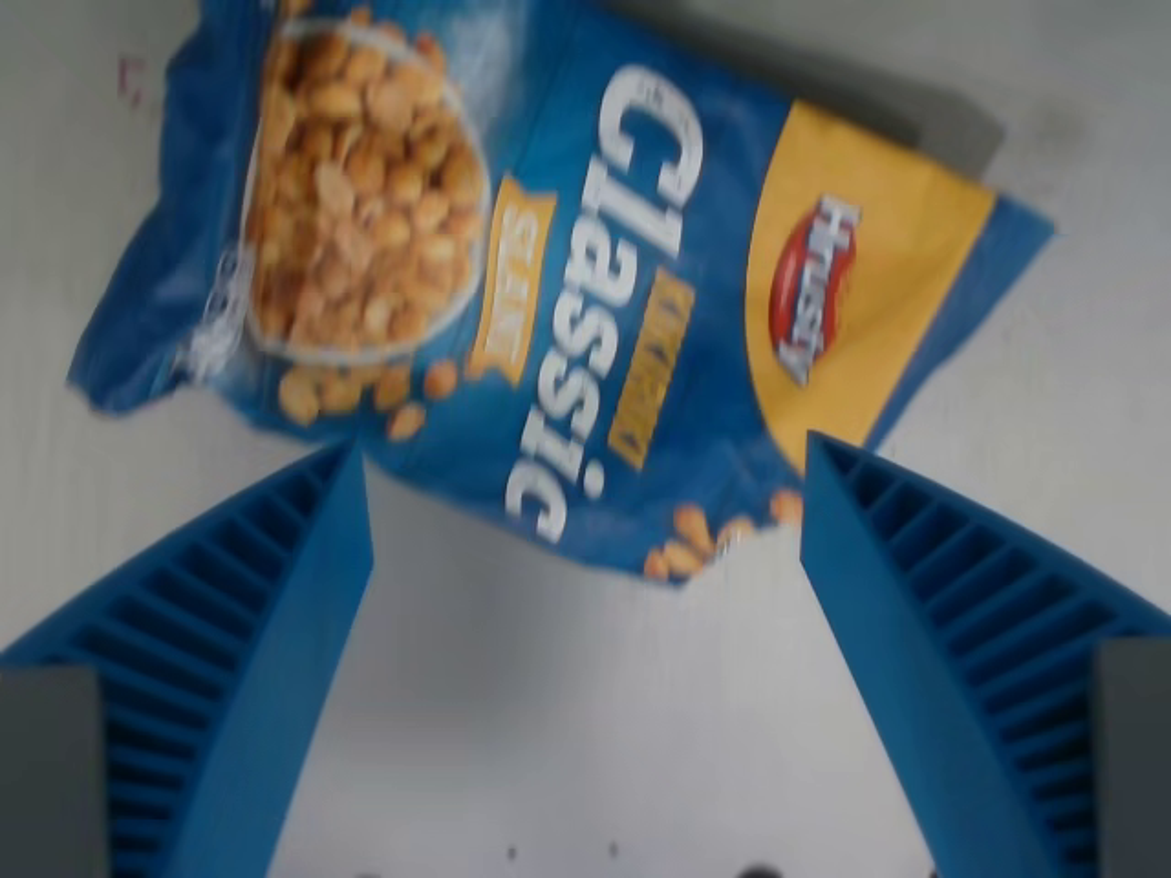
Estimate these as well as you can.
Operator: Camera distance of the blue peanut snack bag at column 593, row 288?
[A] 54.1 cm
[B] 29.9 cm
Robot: [B]
